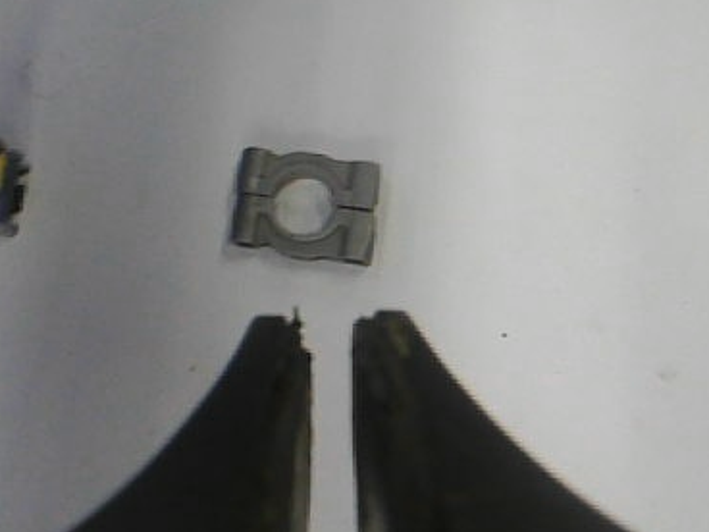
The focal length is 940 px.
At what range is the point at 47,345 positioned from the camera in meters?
0.35

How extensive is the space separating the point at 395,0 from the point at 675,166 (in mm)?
125

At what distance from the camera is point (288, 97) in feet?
1.21

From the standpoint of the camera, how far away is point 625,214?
0.35 m

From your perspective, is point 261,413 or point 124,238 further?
point 124,238

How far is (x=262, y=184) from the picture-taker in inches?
13.71

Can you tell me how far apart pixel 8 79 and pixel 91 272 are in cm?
9.0

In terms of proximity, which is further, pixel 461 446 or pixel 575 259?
pixel 575 259

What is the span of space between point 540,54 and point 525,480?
311 mm

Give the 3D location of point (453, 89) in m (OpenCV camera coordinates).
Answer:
(0.039, -0.069, 0.365)

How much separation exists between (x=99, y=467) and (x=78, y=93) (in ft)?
0.47

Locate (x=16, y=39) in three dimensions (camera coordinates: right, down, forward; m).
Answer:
(-0.140, -0.093, 0.380)

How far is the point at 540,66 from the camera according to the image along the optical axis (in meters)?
0.36

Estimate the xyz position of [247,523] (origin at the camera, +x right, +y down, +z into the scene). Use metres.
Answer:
(-0.008, 0.018, 0.071)

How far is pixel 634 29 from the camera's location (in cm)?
36.5

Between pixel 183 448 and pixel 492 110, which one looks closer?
pixel 183 448

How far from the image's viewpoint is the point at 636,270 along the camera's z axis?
1.133 feet

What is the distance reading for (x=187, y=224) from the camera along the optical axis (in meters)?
0.36

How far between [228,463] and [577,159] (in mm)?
295

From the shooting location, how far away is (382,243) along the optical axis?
0.35 meters

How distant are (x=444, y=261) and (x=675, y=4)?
0.449 ft

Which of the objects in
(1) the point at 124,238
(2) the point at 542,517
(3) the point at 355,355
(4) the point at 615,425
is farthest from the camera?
(1) the point at 124,238

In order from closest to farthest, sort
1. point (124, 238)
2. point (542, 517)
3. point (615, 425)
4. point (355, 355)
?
point (542, 517)
point (355, 355)
point (615, 425)
point (124, 238)
